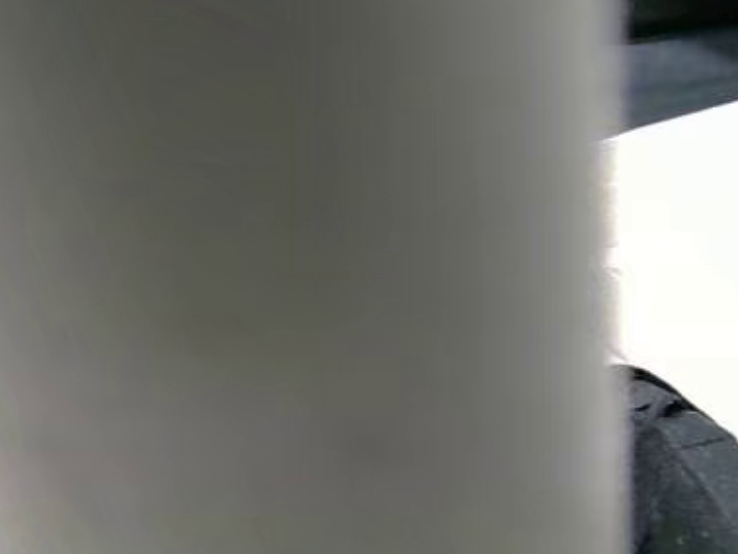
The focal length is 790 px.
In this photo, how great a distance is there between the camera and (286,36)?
41mm

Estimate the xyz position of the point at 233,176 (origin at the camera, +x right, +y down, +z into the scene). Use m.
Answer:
(-0.007, -0.006, 0.043)

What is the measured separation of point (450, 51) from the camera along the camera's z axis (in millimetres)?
42

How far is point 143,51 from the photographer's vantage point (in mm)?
41

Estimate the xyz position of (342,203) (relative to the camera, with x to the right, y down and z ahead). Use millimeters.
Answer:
(-2, -4, 44)

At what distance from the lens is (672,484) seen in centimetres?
7.3

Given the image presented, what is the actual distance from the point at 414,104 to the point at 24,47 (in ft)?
0.070

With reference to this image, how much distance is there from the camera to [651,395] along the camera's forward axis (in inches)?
3.25

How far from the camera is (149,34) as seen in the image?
4.1 cm

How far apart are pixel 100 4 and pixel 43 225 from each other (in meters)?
0.013

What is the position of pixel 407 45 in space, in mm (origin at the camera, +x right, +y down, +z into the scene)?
(2, -12, 42)

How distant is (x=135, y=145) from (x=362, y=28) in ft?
0.045

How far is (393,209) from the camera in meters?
0.045

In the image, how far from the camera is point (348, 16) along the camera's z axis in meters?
0.041

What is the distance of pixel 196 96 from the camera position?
42mm
